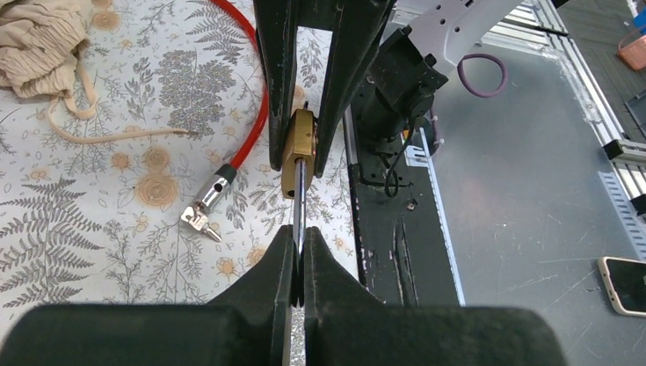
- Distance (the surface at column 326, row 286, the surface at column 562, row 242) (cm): 59.6
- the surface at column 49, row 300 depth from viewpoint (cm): 33.6
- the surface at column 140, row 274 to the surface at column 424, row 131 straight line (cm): 43.8
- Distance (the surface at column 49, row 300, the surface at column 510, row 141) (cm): 66.8
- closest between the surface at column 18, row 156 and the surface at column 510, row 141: surface at column 18, row 156
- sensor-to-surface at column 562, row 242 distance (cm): 56.5
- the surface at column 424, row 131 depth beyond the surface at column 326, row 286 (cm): 50.3
